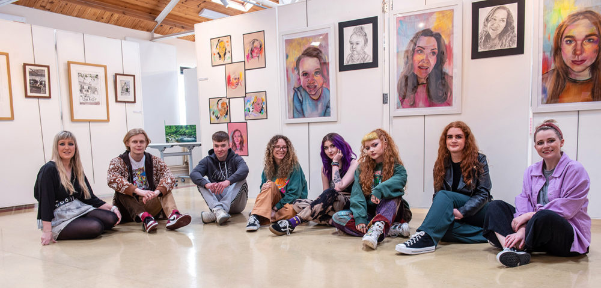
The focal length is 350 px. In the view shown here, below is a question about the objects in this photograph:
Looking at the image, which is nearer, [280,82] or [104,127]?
[280,82]

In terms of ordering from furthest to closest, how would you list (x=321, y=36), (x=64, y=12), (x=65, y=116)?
(x=64, y=12) > (x=65, y=116) > (x=321, y=36)

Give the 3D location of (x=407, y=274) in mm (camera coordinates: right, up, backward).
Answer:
(672, -816, -2199)

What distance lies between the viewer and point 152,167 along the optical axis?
12.5 feet

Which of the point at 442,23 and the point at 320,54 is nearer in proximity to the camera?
the point at 442,23

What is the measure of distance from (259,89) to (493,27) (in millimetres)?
2883

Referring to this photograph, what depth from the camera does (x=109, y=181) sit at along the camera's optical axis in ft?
11.4

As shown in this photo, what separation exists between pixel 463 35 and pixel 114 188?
3.90m

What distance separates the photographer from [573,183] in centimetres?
227

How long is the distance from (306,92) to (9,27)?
4.22 m

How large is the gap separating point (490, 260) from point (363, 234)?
101 centimetres

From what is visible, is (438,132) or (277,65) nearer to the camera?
(438,132)

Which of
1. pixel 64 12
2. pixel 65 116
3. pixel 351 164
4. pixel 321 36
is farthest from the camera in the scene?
pixel 64 12

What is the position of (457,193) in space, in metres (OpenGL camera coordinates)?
(1.25, -0.39, -2.81)

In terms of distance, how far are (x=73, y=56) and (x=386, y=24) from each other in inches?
190

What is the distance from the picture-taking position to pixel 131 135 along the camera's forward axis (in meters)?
3.64

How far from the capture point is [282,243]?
2988mm

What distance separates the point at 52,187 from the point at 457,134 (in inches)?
138

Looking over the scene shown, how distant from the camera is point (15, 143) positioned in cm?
490

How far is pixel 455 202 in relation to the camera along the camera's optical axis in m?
2.74

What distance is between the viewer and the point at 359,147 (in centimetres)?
426

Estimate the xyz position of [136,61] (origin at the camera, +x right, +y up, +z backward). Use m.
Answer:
(-2.98, 1.49, -6.36)

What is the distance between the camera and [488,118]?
3627mm
